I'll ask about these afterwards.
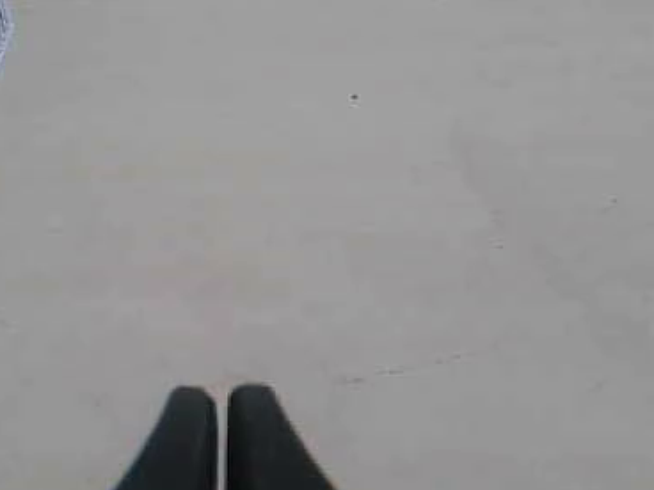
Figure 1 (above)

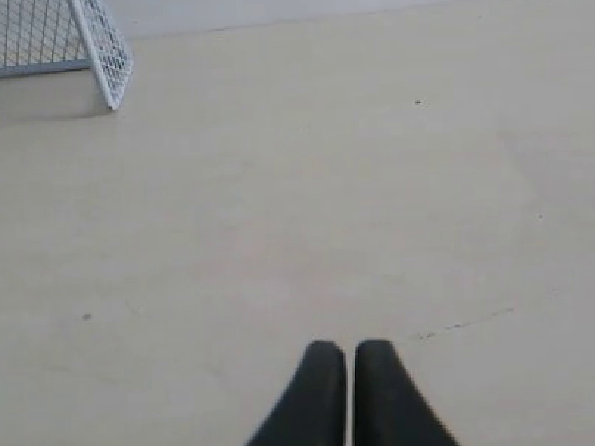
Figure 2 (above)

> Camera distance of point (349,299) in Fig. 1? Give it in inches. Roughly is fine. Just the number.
15
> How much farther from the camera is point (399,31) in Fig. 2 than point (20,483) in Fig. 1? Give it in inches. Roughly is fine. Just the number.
12
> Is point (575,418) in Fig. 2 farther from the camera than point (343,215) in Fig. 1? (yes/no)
No.
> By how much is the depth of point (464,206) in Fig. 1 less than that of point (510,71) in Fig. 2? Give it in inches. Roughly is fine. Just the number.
4
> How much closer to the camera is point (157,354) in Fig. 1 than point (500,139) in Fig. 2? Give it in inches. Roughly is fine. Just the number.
4
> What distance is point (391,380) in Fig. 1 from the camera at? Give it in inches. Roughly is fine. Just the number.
14
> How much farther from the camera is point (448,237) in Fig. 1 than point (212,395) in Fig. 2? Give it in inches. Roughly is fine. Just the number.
3
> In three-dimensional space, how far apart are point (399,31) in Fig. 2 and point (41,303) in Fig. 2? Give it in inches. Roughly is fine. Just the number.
15
